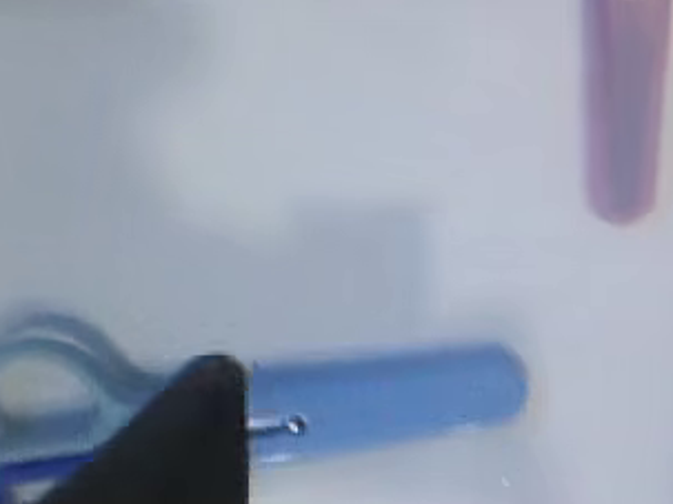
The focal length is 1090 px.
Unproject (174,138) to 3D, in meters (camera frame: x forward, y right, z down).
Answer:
(0.239, -0.035, -0.025)

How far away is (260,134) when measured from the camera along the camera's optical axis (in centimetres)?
23.6

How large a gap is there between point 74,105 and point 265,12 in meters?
0.046

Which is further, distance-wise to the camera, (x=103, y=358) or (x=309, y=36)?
(x=103, y=358)

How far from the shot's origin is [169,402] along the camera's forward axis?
108mm

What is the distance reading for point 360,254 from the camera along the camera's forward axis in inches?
9.40

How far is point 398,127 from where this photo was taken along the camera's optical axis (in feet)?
0.759

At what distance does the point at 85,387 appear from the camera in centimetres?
25.3

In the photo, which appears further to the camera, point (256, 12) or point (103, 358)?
point (103, 358)

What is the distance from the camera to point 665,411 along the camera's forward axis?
0.238 m

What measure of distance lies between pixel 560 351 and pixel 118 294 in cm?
9.8

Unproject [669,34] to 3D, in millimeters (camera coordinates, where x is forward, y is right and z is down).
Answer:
(219, 69, -45)

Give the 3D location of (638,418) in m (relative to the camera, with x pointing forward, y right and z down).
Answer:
(0.239, 0.066, 0.036)

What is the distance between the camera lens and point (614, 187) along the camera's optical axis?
22.7 cm

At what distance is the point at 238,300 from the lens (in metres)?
0.245

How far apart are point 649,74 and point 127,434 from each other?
153 mm

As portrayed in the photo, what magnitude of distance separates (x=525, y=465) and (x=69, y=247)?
111mm

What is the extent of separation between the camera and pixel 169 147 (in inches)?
9.42
